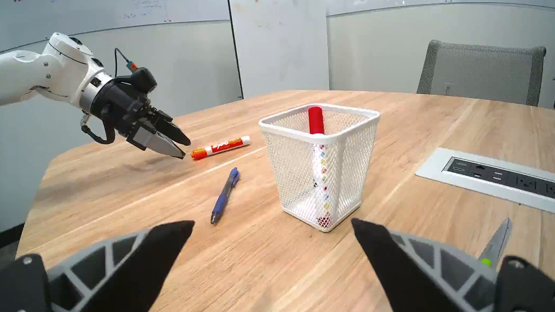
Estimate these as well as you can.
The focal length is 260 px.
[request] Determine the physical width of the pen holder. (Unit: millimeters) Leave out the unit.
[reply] 106
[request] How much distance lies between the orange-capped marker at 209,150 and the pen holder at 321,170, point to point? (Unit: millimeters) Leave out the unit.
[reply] 313
